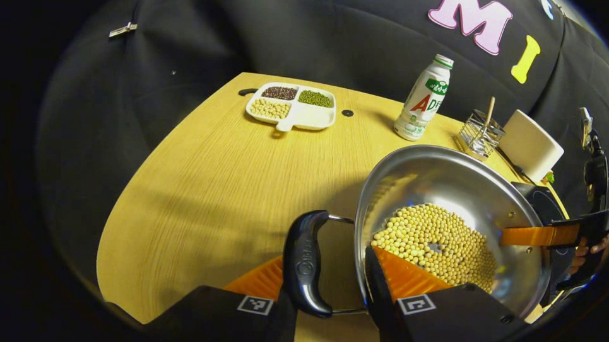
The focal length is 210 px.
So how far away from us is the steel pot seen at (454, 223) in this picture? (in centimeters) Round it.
~21cm.
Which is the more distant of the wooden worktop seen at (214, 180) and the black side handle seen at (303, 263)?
The wooden worktop.
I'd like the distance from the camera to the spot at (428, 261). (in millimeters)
~172mm.
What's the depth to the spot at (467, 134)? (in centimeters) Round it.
~37cm.
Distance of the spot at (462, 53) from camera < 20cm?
No.
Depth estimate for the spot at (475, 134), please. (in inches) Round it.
~13in.
